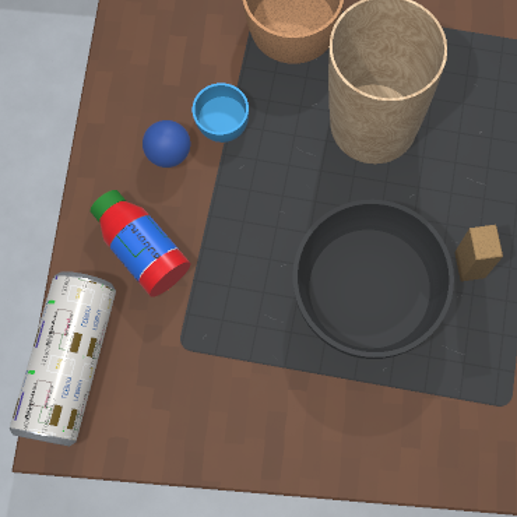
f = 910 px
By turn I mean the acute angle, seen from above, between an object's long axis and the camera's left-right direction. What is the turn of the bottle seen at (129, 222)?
50°
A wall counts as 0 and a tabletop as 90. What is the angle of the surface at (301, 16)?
90°
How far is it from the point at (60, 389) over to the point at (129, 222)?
15cm
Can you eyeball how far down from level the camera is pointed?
75°
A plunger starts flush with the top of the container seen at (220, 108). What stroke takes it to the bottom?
2cm
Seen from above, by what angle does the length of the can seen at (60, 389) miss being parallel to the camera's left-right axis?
78°
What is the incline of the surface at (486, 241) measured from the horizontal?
0°
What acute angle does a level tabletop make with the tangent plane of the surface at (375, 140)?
88°
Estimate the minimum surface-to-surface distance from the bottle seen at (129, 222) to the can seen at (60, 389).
2cm
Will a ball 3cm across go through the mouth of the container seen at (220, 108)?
Yes
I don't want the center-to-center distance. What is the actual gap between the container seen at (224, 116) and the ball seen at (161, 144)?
1cm
